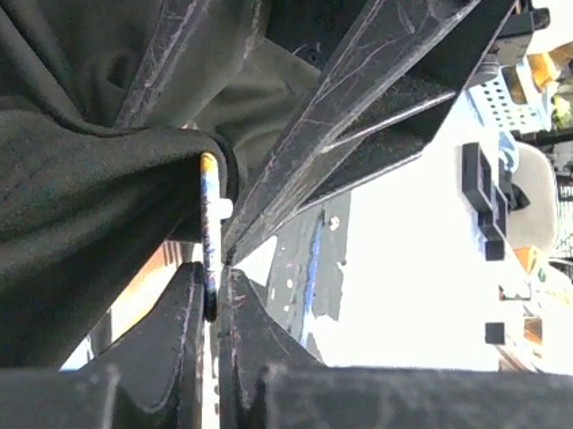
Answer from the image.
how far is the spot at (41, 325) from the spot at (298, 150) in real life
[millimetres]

86 millimetres

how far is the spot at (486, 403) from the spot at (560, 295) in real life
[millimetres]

1295 millimetres

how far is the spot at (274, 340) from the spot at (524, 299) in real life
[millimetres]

926 millimetres

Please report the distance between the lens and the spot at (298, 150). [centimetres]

14.0 centimetres

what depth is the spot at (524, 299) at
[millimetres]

939 millimetres

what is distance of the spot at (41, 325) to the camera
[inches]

6.1 inches

